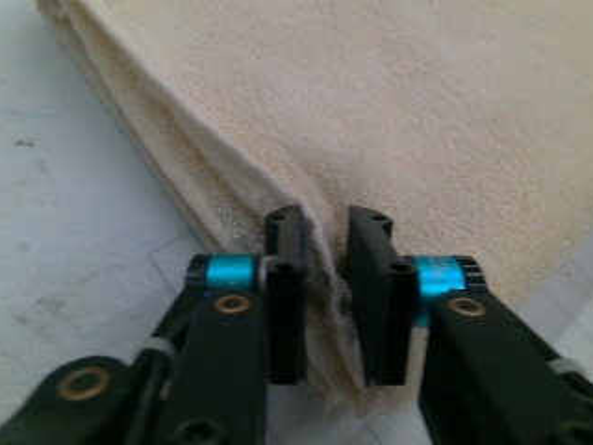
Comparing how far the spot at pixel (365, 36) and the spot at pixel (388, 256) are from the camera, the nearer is the spot at pixel (388, 256).
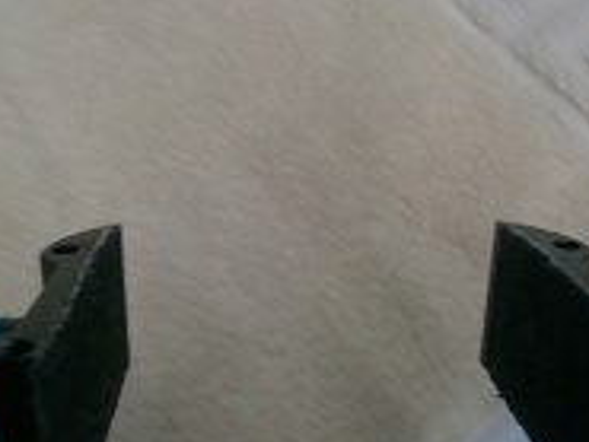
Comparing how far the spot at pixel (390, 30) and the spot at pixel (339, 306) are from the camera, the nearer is the spot at pixel (339, 306).
